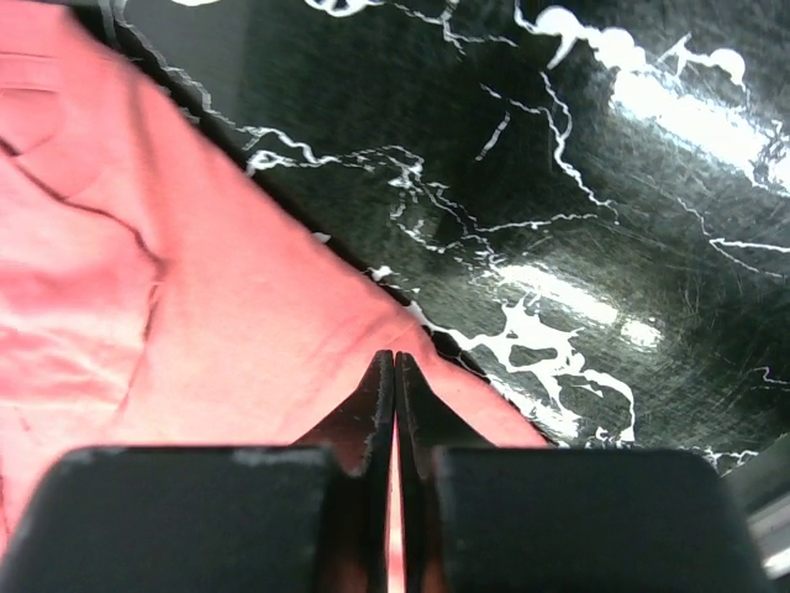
Question: how far in front of the tool tip is the cloth located at column 185, row 284, along the approach
Use centimetres.
Answer: Around 5.5cm.

Question: Does the cloth located at column 185, row 284 lie on the left-hand or right-hand side of the gripper?
Answer: Left.

